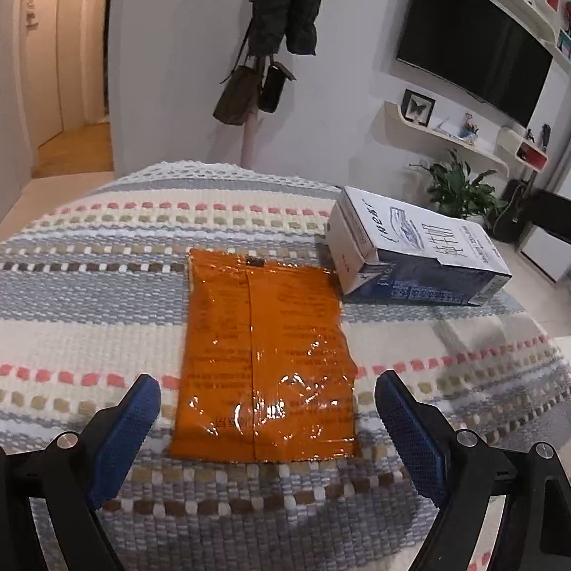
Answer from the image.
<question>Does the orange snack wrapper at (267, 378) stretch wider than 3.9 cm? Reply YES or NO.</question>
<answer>YES</answer>
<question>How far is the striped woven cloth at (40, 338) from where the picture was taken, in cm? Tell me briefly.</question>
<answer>Roughly 12.5 cm.</answer>
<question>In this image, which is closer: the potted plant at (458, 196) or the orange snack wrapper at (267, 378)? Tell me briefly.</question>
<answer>Looks like the orange snack wrapper.</answer>
